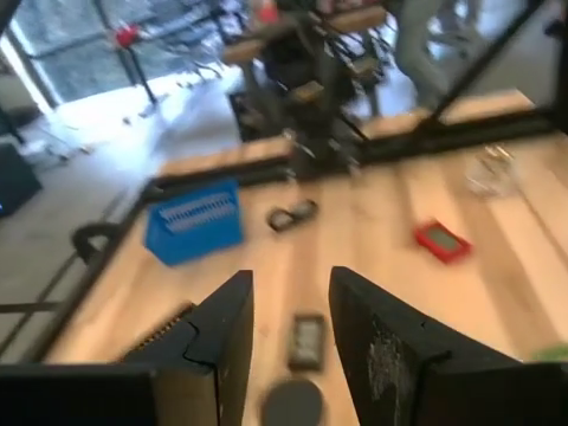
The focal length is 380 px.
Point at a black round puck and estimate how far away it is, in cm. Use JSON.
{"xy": [294, 404], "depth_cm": 25.3}
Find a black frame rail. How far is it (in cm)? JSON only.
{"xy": [436, 136], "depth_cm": 62.9}
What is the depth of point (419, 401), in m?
0.06
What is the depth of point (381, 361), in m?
0.07
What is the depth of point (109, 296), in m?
0.57
